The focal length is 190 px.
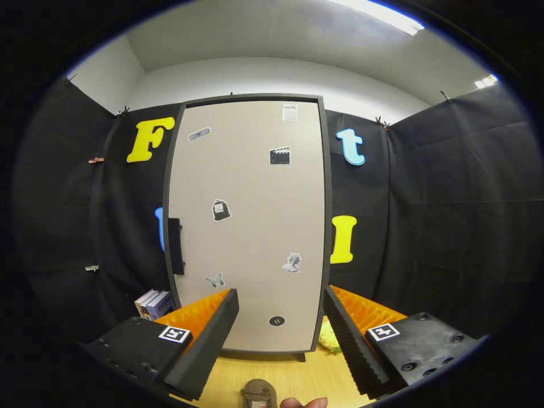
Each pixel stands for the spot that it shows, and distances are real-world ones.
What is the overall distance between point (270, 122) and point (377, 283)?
121.7cm

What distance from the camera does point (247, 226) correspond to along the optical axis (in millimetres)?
412

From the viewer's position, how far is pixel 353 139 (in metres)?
1.008

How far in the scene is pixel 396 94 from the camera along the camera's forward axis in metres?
1.132

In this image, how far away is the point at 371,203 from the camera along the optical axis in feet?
3.288

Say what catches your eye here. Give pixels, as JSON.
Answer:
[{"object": "brown shoe", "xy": [259, 392]}]

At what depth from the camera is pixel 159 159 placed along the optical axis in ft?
2.836

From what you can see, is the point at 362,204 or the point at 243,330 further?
the point at 362,204

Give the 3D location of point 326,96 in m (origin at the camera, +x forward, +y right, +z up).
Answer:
(1.042, 0.360, 0.864)

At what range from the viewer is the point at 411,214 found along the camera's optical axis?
848 mm

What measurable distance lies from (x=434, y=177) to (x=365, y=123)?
2.038 ft

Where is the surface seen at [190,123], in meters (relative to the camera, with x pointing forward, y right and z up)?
(0.444, -0.231, 0.263)

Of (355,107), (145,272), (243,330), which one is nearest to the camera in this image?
(243,330)

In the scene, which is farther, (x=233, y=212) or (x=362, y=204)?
(x=362, y=204)

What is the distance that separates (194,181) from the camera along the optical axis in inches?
16.73

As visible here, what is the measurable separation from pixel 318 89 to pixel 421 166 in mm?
894

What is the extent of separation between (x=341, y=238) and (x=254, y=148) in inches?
31.29

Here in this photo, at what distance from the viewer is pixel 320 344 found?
47.5 centimetres
